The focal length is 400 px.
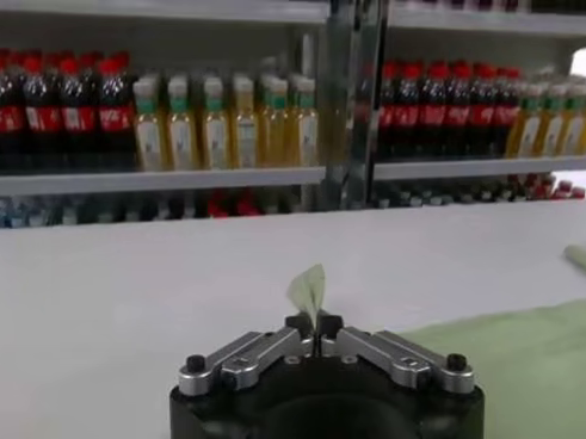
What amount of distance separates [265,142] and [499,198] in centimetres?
75.2

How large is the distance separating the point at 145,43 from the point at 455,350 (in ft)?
3.695

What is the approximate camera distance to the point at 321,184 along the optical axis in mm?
974

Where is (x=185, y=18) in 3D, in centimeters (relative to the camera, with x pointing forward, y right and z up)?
(83.9, -22.9, 42.8)

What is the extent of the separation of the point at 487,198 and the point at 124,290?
1182 millimetres

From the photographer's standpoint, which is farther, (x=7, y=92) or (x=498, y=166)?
(x=498, y=166)

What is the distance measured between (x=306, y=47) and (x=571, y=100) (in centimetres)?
75.3

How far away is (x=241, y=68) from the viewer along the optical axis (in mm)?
1174

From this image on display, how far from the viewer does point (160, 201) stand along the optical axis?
3.645ft

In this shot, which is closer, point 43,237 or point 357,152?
point 43,237

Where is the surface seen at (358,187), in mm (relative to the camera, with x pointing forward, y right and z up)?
(889, 147, 71)

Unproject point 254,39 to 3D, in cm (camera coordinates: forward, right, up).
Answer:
(115.6, -11.2, 52.4)

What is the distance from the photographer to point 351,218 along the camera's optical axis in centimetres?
46.8

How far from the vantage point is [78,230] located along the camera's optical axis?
0.414 metres

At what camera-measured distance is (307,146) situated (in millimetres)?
946

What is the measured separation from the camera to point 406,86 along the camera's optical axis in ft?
3.176

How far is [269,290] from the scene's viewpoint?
326mm

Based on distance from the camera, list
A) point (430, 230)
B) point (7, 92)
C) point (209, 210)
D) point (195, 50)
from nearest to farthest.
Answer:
point (430, 230) → point (7, 92) → point (209, 210) → point (195, 50)

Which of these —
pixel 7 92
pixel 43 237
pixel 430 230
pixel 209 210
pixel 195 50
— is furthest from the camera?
pixel 195 50

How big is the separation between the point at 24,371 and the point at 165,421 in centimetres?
10.0

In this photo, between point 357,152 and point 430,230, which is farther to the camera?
point 357,152

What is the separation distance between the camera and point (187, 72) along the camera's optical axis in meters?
1.073

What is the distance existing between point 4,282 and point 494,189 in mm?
1333
